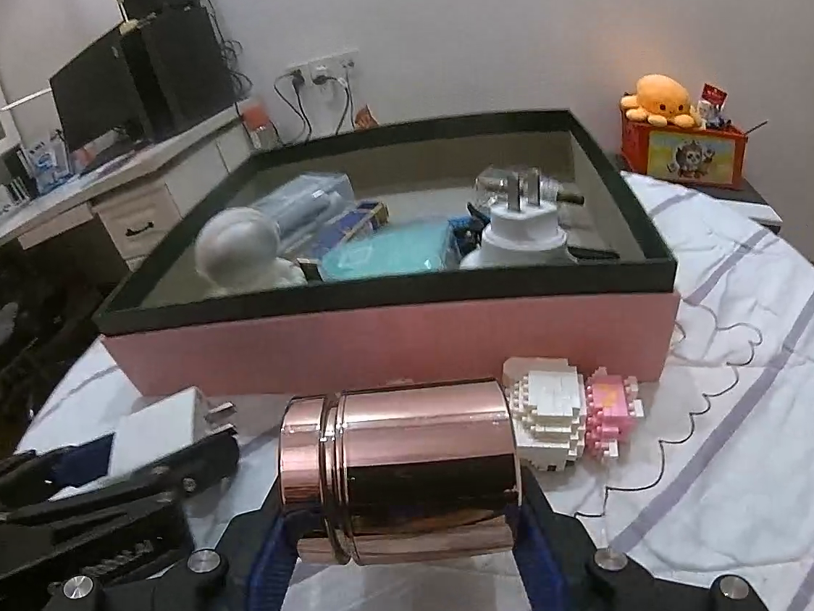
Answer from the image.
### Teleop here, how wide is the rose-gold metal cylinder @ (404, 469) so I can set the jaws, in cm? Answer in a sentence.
The width across the rose-gold metal cylinder @ (404, 469) works out to 5.4 centimeters.

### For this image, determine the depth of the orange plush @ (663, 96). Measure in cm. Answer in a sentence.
The distance from the camera to the orange plush @ (663, 96) is 79.8 centimeters.

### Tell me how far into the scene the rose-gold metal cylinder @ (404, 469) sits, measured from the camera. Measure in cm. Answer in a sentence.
Measured from the camera, the rose-gold metal cylinder @ (404, 469) is 9.5 centimeters away.

